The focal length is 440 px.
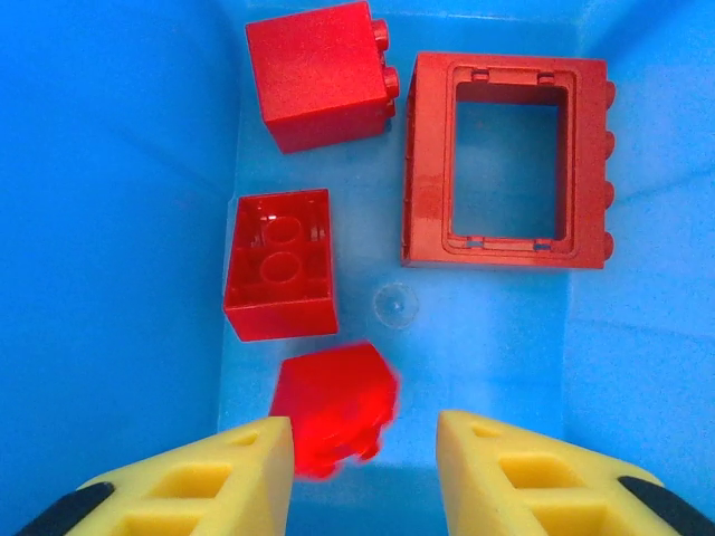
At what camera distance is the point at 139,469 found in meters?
0.07

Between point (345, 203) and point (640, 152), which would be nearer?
point (640, 152)

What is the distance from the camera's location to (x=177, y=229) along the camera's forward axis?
0.12m

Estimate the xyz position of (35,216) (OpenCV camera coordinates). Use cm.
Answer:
(-5.1, -0.8, 6.9)

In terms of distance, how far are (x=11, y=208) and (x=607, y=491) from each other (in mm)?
94

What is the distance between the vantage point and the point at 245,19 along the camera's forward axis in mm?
158

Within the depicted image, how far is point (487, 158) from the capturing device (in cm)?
15.8

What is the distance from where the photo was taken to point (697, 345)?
3.96 inches

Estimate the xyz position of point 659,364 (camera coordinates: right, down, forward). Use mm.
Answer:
(78, 25, 112)

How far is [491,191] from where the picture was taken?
0.514 ft

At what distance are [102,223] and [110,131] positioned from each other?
18mm

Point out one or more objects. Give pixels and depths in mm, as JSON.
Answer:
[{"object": "blurred red brick", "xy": [335, 408], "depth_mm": 123}, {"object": "blue tray", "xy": [101, 222], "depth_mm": 85}]

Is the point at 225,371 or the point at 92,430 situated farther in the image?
the point at 225,371

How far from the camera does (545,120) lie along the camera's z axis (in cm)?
16.0

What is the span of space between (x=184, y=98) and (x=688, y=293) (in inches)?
5.38

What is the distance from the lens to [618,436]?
0.13m

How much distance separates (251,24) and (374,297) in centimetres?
9.8
